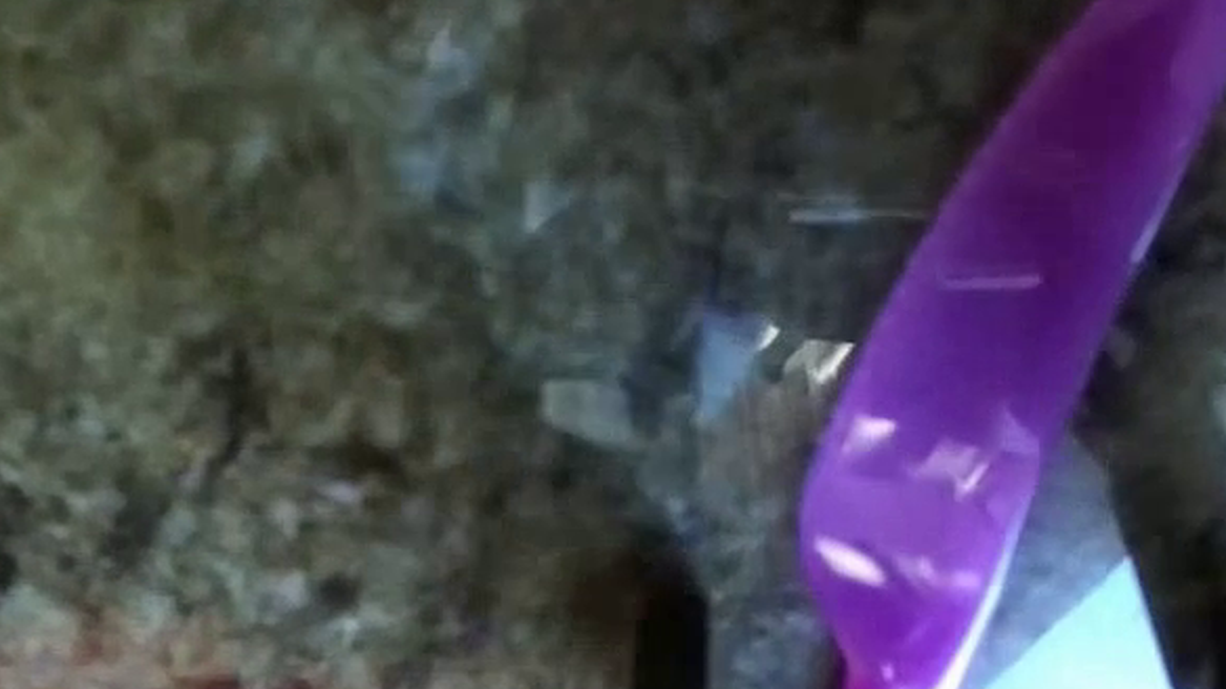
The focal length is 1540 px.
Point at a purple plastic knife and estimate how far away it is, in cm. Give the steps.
Pixel: (987, 356)
Opposite edges: (866, 337), (1070, 421)
Apparent size = √((1070 - 866)² + (421 - 337)²) = 221 px
Real size ≈ 2.1 cm
Distance from the camera = focal length · real size / apparent size = 1540 · 2.1 / 221 = 14.6 cm
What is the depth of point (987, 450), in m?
0.15
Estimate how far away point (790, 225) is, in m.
0.14
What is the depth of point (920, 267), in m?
0.14
